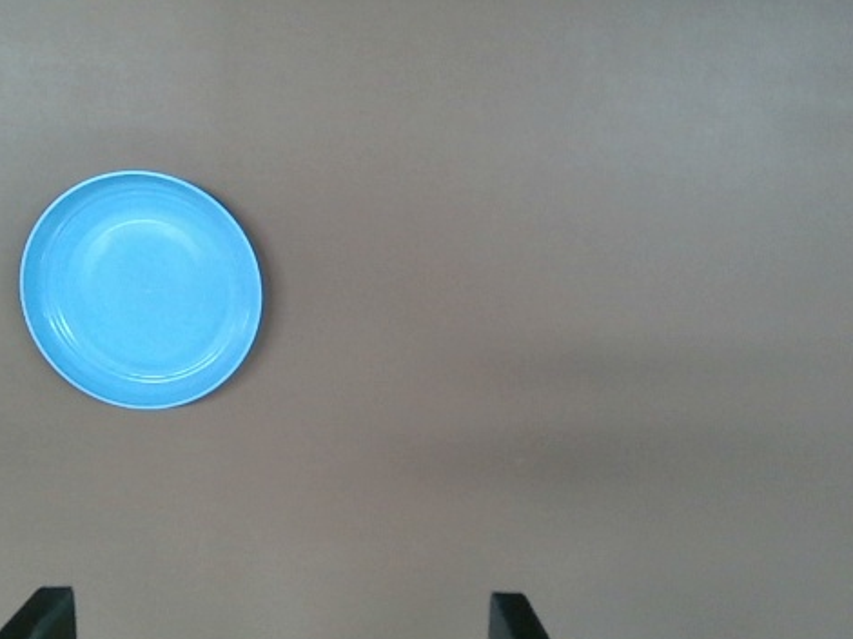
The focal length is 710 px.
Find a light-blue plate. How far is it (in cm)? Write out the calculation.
Pixel: (138, 269)
Endpoints: (20, 289), (262, 289)
Size in pixels = 262 - 20 = 242 px
Physical size ≈ 20.1 cm
Depth = focal length * physical size / size in pixels = 710 * 20.1 / 242 = 59.0 cm
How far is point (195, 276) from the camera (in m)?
0.595
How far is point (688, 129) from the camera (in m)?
0.582
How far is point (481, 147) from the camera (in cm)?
58.2
